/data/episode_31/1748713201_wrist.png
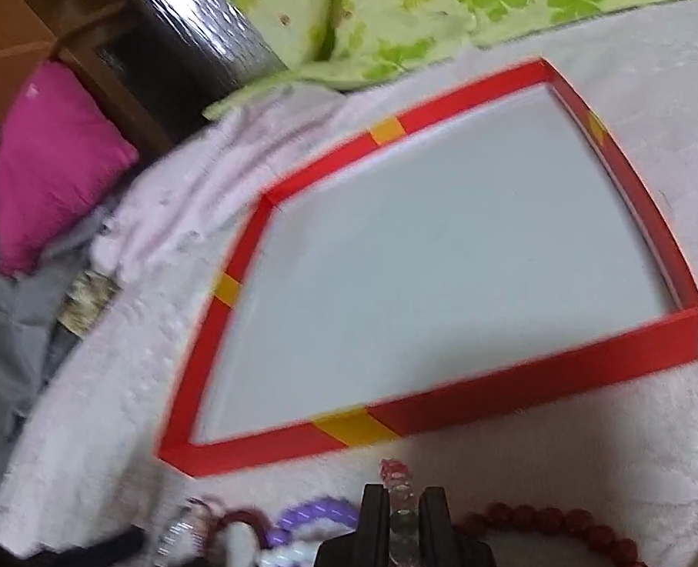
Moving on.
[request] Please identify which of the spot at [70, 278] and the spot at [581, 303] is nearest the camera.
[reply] spot at [581, 303]
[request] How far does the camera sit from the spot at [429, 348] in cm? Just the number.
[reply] 20.9
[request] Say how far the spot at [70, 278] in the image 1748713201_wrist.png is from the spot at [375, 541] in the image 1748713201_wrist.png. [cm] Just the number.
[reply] 80.6
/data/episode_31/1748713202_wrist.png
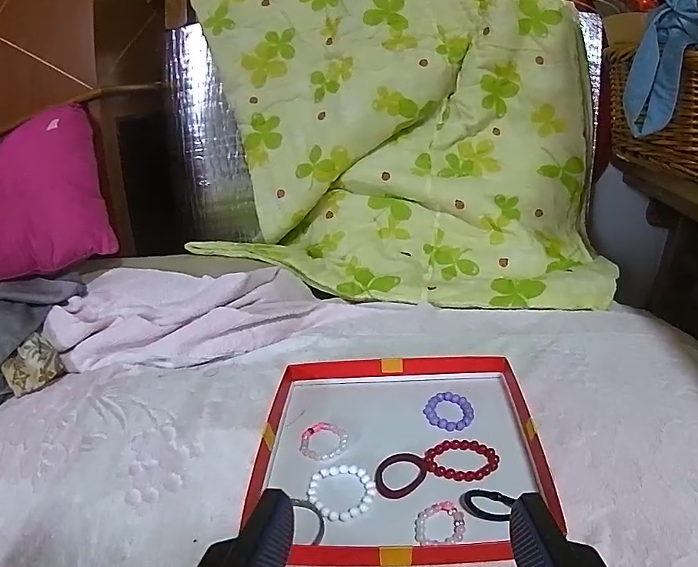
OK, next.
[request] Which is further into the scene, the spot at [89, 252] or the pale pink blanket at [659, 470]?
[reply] spot at [89, 252]
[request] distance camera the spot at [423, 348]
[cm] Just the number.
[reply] 64.4
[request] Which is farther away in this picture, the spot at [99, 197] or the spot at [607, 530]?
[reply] spot at [99, 197]
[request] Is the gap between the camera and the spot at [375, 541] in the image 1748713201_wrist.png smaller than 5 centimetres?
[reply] no
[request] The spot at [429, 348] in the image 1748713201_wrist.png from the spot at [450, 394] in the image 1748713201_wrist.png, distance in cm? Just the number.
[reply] 4.8
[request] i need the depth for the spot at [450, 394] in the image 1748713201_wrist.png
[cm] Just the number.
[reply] 16.1
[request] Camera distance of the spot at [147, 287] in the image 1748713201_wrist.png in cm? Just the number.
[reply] 59.9
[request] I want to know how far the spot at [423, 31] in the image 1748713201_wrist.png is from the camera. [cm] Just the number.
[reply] 60.8
